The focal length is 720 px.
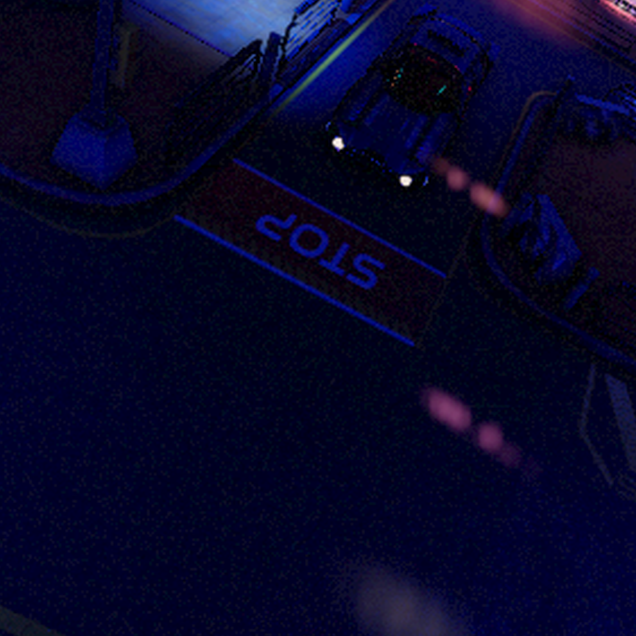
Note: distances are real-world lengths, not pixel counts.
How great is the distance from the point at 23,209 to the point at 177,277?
221 centimetres

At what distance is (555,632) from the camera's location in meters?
9.15

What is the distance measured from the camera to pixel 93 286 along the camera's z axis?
1056cm

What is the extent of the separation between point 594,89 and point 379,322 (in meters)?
11.6

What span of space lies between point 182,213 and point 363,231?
2953 mm

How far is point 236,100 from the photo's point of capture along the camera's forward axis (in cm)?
1333

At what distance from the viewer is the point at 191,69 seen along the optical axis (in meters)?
13.6

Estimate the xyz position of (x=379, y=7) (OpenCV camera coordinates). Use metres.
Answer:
(1.58, -7.61, 17.53)

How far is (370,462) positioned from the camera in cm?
998

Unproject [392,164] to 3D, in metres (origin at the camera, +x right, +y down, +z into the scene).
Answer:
(1.38, -2.71, 12.63)

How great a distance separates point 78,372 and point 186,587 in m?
2.98

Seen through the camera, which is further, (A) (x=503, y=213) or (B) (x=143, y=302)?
(A) (x=503, y=213)

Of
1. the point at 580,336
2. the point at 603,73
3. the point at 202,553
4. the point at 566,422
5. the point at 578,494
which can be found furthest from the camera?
the point at 603,73

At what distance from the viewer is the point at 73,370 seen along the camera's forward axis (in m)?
9.75

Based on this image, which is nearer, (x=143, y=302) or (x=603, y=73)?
(x=143, y=302)

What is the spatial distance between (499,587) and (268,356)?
443 cm

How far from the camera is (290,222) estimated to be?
12.3 m

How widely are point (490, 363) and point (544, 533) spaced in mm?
2864

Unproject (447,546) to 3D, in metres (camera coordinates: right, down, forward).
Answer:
(1.75, 3.00, 9.51)

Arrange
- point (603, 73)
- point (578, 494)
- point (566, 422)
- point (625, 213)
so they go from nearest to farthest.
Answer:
point (578, 494) < point (566, 422) < point (625, 213) < point (603, 73)

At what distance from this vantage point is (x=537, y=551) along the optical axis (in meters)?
9.78

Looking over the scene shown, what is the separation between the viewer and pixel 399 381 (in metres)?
10.9

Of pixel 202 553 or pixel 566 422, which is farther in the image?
pixel 566 422
